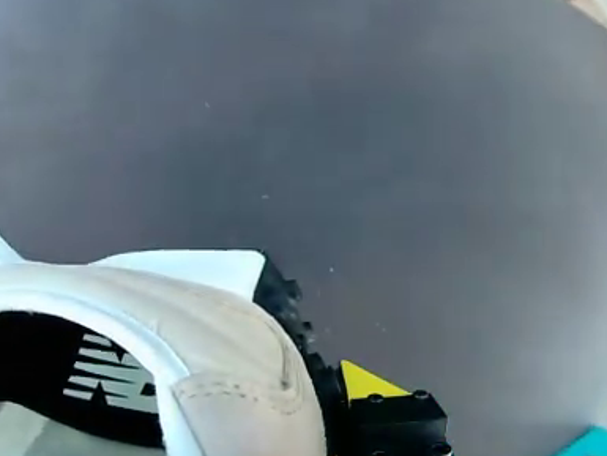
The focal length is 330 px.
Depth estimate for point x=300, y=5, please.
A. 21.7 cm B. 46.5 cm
A
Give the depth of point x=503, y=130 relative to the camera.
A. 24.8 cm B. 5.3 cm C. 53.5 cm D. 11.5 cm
A
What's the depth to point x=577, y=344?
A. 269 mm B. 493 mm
A
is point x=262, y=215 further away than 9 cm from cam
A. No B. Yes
B
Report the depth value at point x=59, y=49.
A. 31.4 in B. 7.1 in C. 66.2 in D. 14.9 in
B
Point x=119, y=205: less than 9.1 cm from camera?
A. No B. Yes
A
